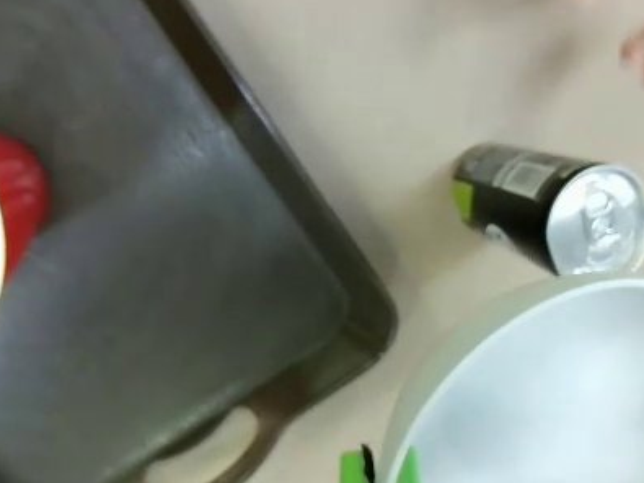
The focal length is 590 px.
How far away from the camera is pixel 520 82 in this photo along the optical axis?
13.30 inches

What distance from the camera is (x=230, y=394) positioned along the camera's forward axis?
1.102 feet

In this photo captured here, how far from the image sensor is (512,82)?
0.336m

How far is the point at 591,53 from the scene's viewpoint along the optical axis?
0.345 meters

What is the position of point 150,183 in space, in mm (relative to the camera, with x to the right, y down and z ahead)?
(-88, -30, 296)

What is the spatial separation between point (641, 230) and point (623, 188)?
2.2 cm

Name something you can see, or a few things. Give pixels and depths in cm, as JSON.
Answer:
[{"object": "white bowl", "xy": [577, 420], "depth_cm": 15.5}]

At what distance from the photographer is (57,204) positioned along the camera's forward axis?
11.31 inches

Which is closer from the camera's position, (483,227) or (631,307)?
(631,307)

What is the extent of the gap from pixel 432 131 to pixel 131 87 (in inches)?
6.56

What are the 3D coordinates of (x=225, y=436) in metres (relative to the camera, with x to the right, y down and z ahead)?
(-0.058, 0.116, 0.339)

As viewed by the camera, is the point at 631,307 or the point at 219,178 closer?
the point at 631,307

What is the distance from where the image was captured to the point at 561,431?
6.18 inches

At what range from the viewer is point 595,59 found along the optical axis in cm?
34.7

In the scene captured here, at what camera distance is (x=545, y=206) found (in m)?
0.226

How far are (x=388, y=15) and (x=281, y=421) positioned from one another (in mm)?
236

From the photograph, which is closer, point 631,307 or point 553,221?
point 631,307

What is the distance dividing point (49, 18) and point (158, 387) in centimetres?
21.0
